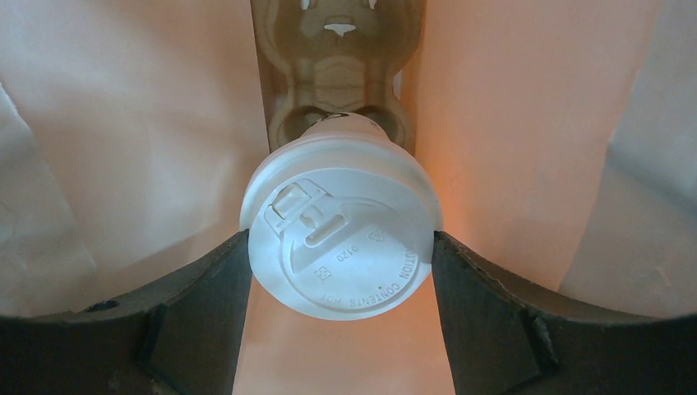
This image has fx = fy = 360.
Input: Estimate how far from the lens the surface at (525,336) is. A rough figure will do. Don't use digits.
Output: three inches
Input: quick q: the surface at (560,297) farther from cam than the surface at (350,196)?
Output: no
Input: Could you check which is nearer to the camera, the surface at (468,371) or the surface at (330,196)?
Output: the surface at (468,371)
